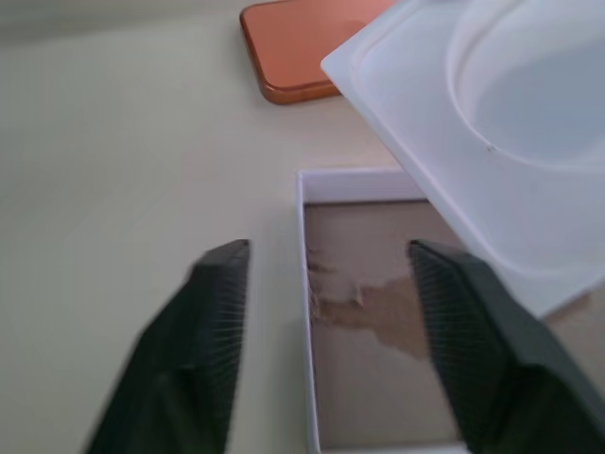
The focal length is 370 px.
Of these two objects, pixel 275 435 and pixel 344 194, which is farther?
pixel 344 194

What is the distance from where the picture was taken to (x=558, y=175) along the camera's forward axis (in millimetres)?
92

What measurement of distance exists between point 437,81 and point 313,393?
104mm

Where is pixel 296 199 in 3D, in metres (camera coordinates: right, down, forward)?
(-0.001, -0.012, 0.165)

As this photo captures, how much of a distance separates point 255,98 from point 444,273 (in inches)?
6.09

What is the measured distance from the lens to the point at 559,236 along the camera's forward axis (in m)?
0.086

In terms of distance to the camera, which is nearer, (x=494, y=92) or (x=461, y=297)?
(x=461, y=297)

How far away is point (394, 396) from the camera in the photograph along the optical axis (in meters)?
0.123

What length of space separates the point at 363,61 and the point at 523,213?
68mm

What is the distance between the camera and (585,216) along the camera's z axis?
8.6 centimetres

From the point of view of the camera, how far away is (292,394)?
12.1cm

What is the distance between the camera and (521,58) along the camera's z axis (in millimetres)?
112

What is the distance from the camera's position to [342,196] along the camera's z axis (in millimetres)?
163

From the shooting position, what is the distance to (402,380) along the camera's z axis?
0.126 m

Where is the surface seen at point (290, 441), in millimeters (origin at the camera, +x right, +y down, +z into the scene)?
(-2, 66, 113)

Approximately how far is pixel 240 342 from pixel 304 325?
1.64 inches

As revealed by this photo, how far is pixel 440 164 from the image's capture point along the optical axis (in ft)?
0.335

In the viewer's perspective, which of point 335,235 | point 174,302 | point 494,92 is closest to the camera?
point 174,302

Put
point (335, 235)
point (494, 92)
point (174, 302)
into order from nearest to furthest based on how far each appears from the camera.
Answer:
point (174, 302) → point (494, 92) → point (335, 235)

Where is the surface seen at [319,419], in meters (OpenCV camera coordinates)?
(0.007, 0.061, 0.118)

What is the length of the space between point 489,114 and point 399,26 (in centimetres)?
4.0

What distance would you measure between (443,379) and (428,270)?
0.094 ft

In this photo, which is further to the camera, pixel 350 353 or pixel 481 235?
pixel 350 353
